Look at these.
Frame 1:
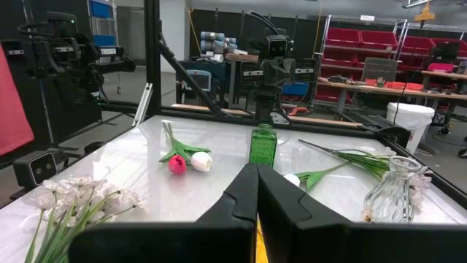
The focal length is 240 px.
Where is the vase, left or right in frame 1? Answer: right
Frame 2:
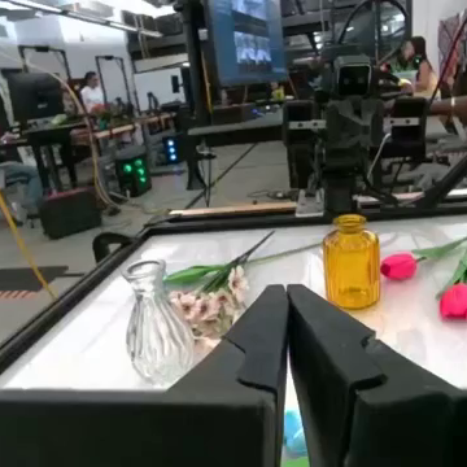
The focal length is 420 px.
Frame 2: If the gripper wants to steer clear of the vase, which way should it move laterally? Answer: right
